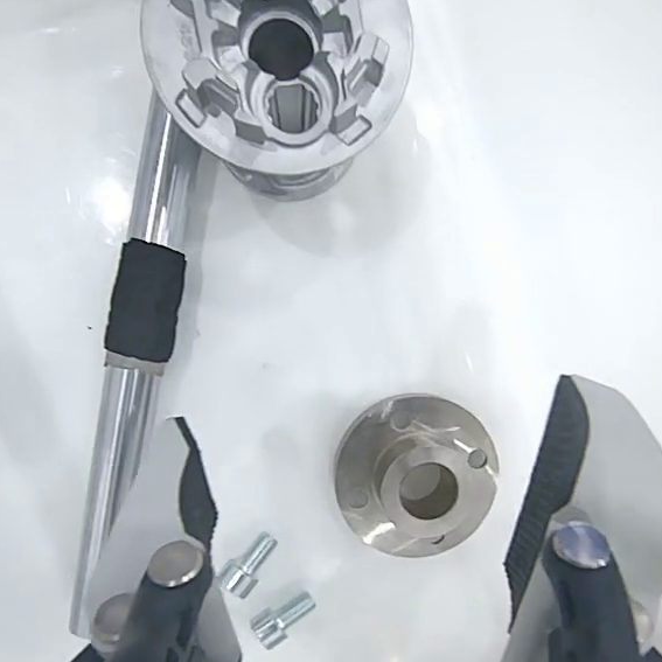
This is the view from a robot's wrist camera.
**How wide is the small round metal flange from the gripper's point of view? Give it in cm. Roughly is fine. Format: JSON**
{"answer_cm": 6}

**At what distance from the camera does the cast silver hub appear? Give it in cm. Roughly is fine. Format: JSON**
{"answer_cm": 13}

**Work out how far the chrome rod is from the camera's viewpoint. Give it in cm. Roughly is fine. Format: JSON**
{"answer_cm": 17}

